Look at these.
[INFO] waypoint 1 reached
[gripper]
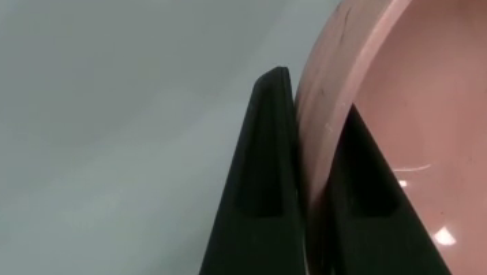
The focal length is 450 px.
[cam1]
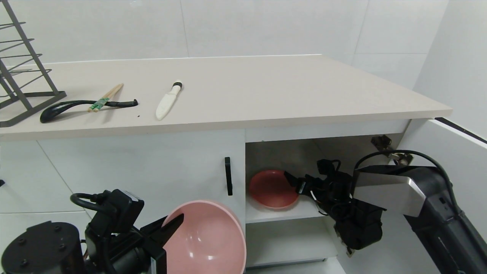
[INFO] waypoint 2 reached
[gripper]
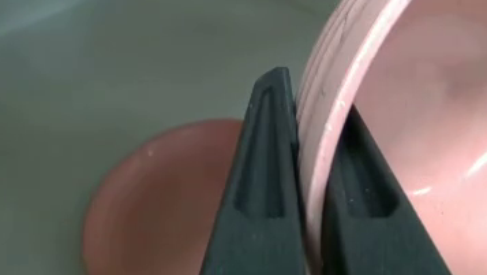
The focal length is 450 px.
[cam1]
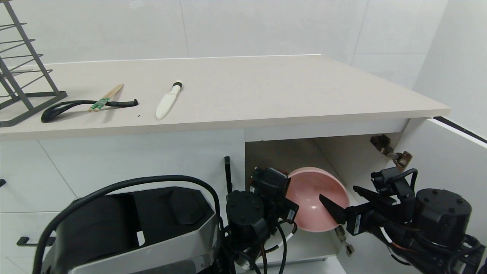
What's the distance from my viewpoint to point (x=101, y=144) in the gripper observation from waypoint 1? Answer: approx. 22.9 centimetres
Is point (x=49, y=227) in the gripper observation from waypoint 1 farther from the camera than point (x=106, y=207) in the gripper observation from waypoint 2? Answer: no
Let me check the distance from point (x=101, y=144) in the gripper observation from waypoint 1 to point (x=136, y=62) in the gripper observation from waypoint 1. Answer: approx. 5.3 centimetres
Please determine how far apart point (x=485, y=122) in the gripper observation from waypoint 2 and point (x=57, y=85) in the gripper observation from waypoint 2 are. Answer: approx. 42.9 centimetres
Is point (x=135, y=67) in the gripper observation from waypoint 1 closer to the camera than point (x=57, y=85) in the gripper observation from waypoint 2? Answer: yes
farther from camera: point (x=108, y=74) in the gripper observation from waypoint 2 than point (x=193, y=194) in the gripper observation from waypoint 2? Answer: yes
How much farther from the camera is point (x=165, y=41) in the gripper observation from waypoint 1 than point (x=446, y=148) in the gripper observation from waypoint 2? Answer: 3.0 centimetres
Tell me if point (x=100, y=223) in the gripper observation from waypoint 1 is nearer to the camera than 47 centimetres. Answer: yes
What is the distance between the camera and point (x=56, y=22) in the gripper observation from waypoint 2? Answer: approx. 57.2 centimetres
